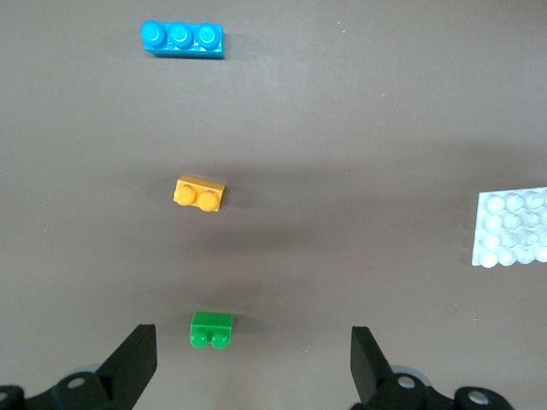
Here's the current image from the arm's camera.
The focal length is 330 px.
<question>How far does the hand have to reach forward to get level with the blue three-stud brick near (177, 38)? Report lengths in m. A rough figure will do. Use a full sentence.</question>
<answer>For the fingertips to be even with the blue three-stud brick near (177, 38), the arm must advance 0.25 metres.</answer>
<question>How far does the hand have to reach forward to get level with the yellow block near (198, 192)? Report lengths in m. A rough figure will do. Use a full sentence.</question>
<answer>For the fingertips to be even with the yellow block near (198, 192), the arm must advance 0.29 metres.</answer>
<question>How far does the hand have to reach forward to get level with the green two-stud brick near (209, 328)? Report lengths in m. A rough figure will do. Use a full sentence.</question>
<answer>For the fingertips to be even with the green two-stud brick near (209, 328), the arm must advance 0.34 metres.</answer>
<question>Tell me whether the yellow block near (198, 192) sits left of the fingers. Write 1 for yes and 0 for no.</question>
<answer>1</answer>
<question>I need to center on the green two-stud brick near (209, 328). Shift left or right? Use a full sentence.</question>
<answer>To reach the green two-stud brick near (209, 328), the hand has to go left.</answer>
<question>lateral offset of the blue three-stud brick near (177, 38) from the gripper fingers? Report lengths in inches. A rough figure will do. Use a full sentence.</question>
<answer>The TCP must translate sideways to align with the blue three-stud brick near (177, 38), by 4 inches left.</answer>
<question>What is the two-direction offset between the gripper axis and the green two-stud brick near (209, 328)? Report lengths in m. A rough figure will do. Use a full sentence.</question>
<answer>The in-plane displacement from the gripper axis to the green two-stud brick near (209, 328) amounts to 0.09 metres left and 0.15 metres down.</answer>
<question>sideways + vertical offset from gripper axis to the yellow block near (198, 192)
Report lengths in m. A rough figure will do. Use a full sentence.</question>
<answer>The sideways and vertical offset from the gripper's axis to the yellow block near (198, 192) is 0.10 metres left and 0.06 metres up.</answer>
